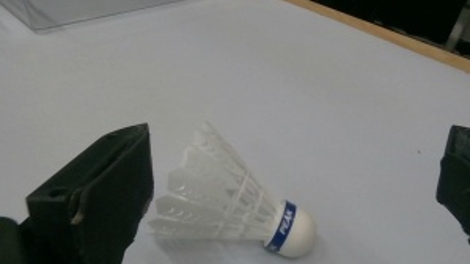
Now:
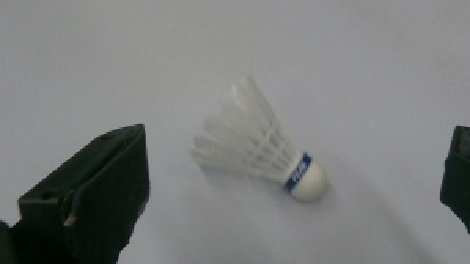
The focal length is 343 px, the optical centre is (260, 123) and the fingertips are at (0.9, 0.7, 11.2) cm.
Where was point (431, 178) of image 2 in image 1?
[408, 212]
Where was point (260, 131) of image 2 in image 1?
[233, 179]
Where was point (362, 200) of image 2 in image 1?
[353, 245]
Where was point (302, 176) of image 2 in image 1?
[291, 226]
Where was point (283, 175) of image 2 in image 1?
[269, 228]
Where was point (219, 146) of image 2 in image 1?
[188, 207]
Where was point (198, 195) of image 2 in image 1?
out of view
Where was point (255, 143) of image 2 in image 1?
[230, 195]
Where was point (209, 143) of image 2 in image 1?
[176, 205]
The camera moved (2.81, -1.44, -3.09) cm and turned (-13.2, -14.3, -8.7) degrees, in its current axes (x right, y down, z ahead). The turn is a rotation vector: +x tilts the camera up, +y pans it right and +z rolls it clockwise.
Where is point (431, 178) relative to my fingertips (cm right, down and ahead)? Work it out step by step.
Match in image 1: (408, 212)
Lens distortion: small
Without the rotation = (408, 212) rotated by (13.2, 14.3, 8.7) degrees = (503, 168)
Disparity in x = 503 − 431 = 72 px
Pixels from centre = 503 − 260 = 243 px
Depth = (focal length × move right − pixels from centre × move ahead) / disparity = (343 × 2.81 − 243 × (-3.09)) / 72 = (963.83 − (-750.87)) / 72 = 1714.7 / 72 = 23.8 cm
Right of the camera = (x − centre x) × depth / focal length = (431 − 260) × 23.8 / 343 = 11.9 cm
Down from the camera = (y − centre y) × depth / focal length = (178 − 123) × 23.8 / 343 = 3.8 cm
From the fingertips = (right, down, depth) − fingertips = (11.9, 3.8, 23.8) − (0.9, 0.7, 11.2) = (11.0, 3.1, 12.6) cm
Would closing now pinch that exact spot? no
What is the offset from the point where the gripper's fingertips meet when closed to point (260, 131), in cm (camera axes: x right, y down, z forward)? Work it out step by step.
Match in image 1: (233, 179)
Lens distortion: small
Without the rotation = (233, 179) rotated by (13.2, 14.3, 8.7) degrees = (317, 101)
Disparity in x = 317 − 260 = 57 px
Pixels from centre = 317 − 260 = 57 px
Depth = (focal length × move right − pixels from centre × move ahead) / disparity = (343 × 2.81 − 57 × (-3.09)) / 57 = (963.83 − (-176.13)) / 57 = 1139.96 / 57 = 20.0 cm
Right of the camera = (x − centre x) × depth / focal length = (260 − 260) × 20.0 / 343 = 0.0 cm
Down from the camera = (y − centre y) × depth / focal length = (131 − 123) × 20.0 / 343 = 0.5 cm
From the fingertips = (right, down, depth) − fingertips = (0.0, 0.5, 20.0) − (0.9, 0.7, 11.2) = (-0.9, -0.2, 8.8) cm
Would closing now pinch that exact spot? no
